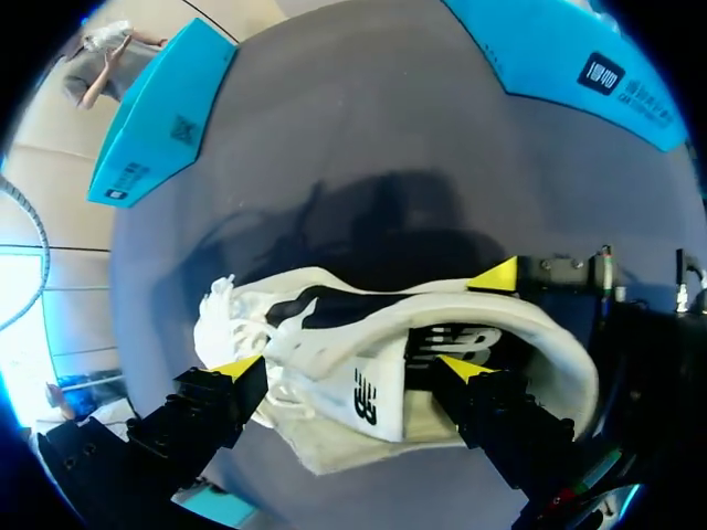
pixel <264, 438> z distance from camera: 8.8 in.
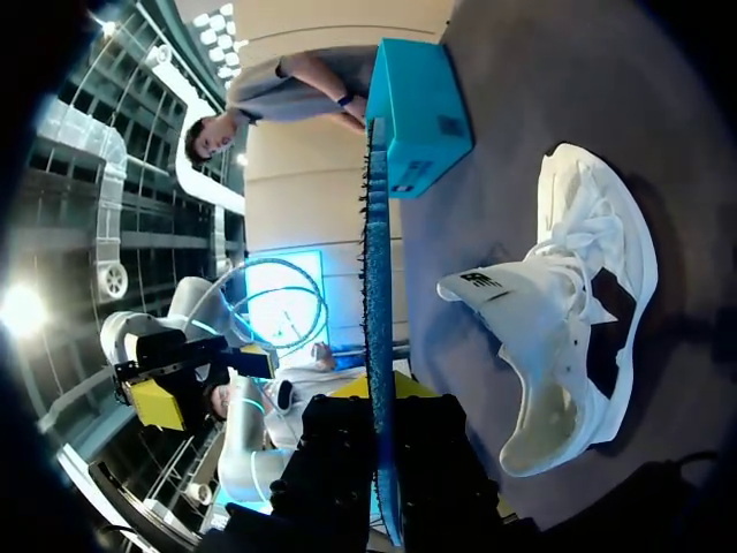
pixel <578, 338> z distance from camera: 4.5 in.
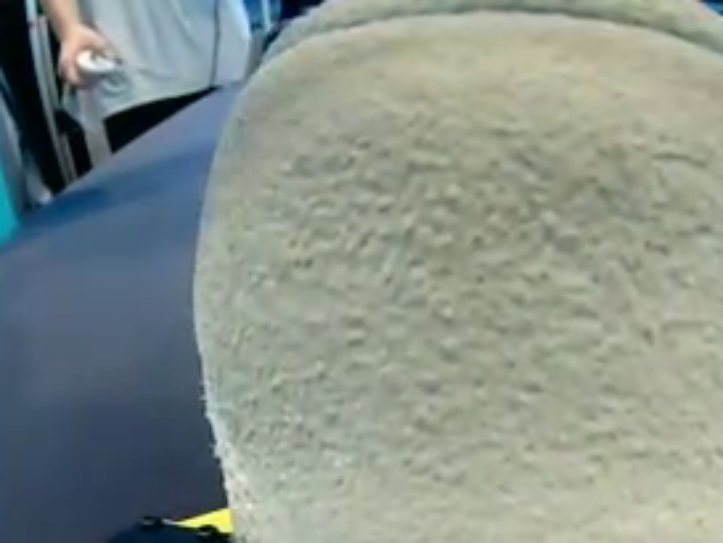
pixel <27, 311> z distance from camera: 11.7 in.
